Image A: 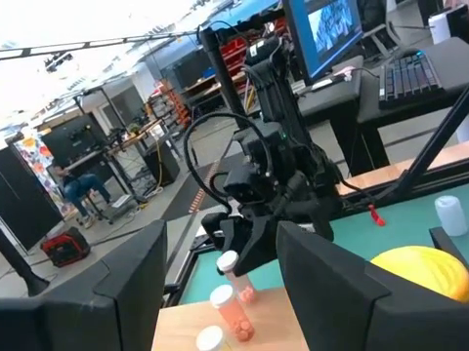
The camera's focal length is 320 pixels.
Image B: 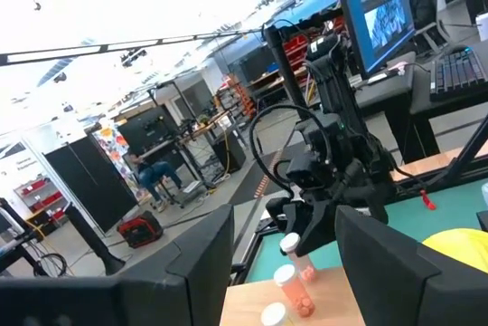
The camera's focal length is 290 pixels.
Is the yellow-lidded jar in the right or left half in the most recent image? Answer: Right
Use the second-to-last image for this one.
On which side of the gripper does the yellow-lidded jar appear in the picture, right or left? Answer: Right
